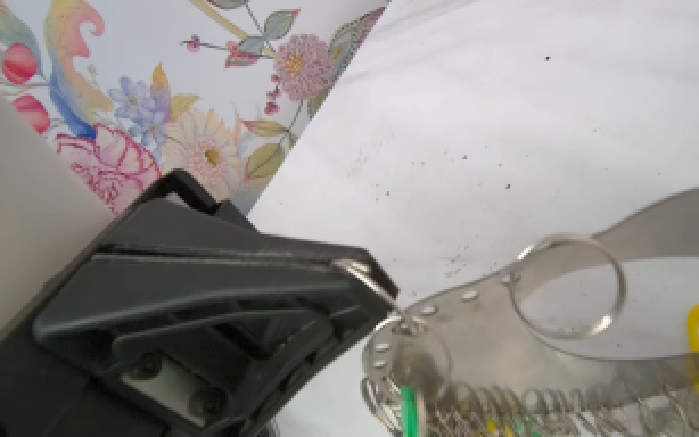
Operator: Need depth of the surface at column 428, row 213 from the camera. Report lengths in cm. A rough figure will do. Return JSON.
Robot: {"result_cm": 33}
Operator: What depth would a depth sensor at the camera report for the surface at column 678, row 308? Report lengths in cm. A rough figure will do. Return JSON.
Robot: {"result_cm": 17}
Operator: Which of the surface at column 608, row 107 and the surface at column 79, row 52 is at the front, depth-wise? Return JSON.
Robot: {"result": "surface at column 608, row 107"}
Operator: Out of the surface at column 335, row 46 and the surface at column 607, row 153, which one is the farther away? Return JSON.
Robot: {"result": "surface at column 335, row 46"}
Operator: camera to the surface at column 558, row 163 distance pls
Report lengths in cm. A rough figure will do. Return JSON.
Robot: {"result_cm": 26}
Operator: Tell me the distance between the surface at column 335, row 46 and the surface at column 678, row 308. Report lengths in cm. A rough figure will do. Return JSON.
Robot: {"result_cm": 55}
